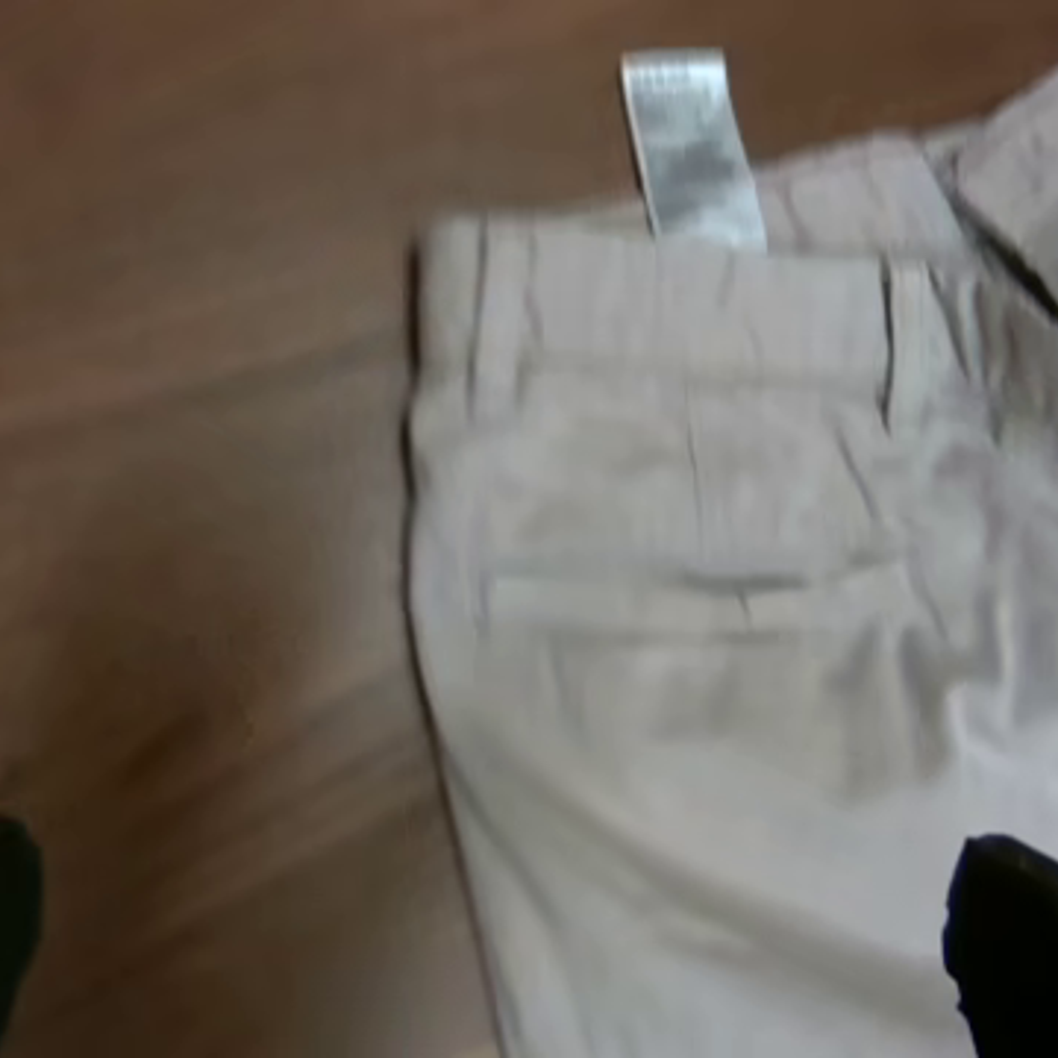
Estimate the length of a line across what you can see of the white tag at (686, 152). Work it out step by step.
Actual span ~ 3.5 cm
Opposite edges: (637, 163), (738, 142)
Apparent span = sqrt((738 - 637)**2 + (163 - 142)**2) = 103 px
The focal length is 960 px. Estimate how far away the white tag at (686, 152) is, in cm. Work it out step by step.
Distance = focal length * actual span / apparent span = 960 * 3.5 / 103 = 32.6 cm
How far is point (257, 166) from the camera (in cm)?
28.6
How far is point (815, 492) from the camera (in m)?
0.309
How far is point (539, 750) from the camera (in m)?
0.289
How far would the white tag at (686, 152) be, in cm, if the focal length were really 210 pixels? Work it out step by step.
Distance = focal length * actual span / apparent span = 210 * 3.5 / 103 = 7.1 cm
